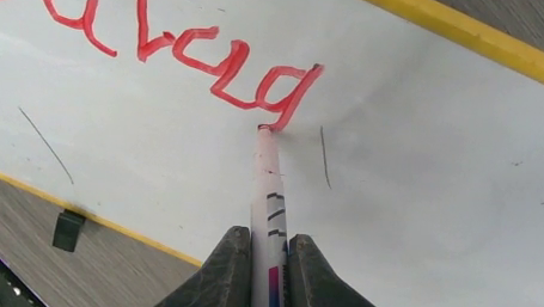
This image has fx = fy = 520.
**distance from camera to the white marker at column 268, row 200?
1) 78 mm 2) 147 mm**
2

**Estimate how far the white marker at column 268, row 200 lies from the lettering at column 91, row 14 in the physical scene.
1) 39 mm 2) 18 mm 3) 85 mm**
3

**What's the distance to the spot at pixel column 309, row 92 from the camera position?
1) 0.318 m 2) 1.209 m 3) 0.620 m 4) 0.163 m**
4

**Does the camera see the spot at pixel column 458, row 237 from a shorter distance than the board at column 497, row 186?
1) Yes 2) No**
2

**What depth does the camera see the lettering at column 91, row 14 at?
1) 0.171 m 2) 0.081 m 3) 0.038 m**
1

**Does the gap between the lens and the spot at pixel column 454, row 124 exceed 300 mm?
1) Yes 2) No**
2

